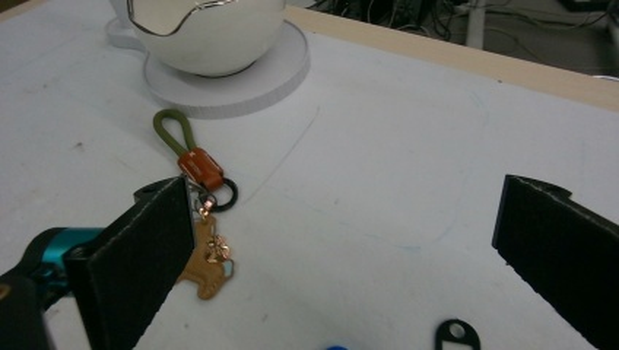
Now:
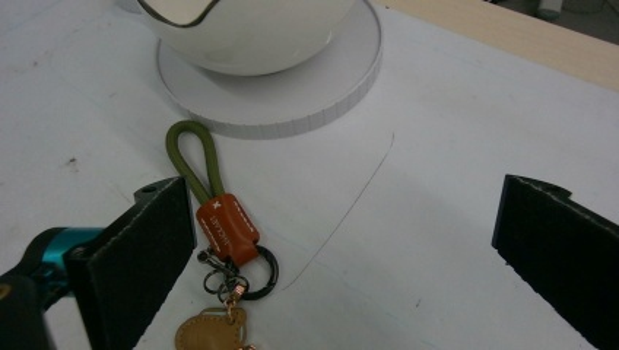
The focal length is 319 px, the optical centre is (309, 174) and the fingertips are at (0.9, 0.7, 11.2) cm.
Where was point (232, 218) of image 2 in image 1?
[204, 161]
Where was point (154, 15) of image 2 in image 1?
[144, 30]
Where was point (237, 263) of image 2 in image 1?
[208, 187]
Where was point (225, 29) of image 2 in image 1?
[195, 37]
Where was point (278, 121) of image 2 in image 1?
[235, 102]
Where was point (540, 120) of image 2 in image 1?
[420, 91]
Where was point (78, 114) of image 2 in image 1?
[82, 115]
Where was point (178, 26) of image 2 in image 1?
[162, 36]
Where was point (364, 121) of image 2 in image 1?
[297, 101]
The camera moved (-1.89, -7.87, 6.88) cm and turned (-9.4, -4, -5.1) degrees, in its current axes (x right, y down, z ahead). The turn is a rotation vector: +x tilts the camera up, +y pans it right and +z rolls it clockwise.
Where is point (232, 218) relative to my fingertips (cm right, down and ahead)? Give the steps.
In image 1: (204, 161)
Lens distortion: small
Without the rotation = (204, 161) rotated by (9.4, 4, 5.1) degrees = (230, 100)
Shift in y = 100 − 218 = -118 px
Pixels from centre = 100 − 174 = -74 px
Depth = (focal length × move down − pixels from centre × move ahead) ÷ shift = (319 × (-7.87) − (-74) × 6.88) ÷ (-118) = (-2510.53 − (-509.12)) ÷ (-118) = -2001.41 ÷ (-118) = 17.0 cm
Right of the camera = (x − centre x) × depth ÷ focal length = (232 − 309) × 17.0 ÷ 319 = -4.1 cm
Down from the camera = (y − centre y) × depth ÷ focal length = (218 − 174) × 17.0 ÷ 319 = 2.3 cm
Offset = (right, down, depth) − fingertips = (-4.1, 2.3, 17.0) − (0.9, 0.7, 11.2) = (-5.0, 1.6, 5.8) cm
Would closing now pinch that exact spot? no
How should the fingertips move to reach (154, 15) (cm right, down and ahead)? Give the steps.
In image 1: (144, 30)
Lens distortion: small
Without the rotation = (144, 30) rotated by (9.4, 4, 5.1) degrees = (173, -47)
Shift in y = -47 − 15 = -62 px
Pixels from centre = -47 − 174 = -221 px
Depth = (focal length × move down − pixels from centre × move ahead) ÷ shift = (319 × (-7.87) − (-221) × 6.88) ÷ (-62) = (-2510.53 − (-1520.48)) ÷ (-62) = -990.05 ÷ (-62) = 16.0 cm
Right of the camera ≈ -7.9 cm
Down from the camera ≈ -8.1 cm
Offset = (right, down, depth) − fingertips = (-7.9, -8.1, 16.0) − (0.9, 0.7, 11.2) = (-8.8, -8.8, 4.8) cm
Would closing now pinch that exact spot? no
